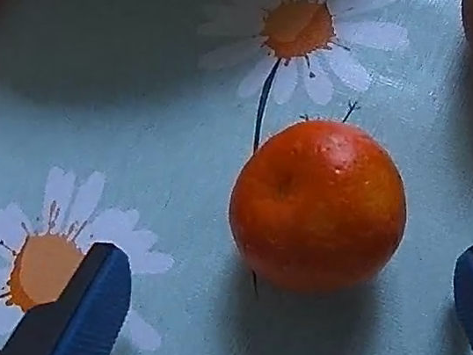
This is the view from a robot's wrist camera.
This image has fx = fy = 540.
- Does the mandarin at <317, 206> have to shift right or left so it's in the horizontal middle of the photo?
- left
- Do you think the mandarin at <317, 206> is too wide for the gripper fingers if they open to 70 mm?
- no
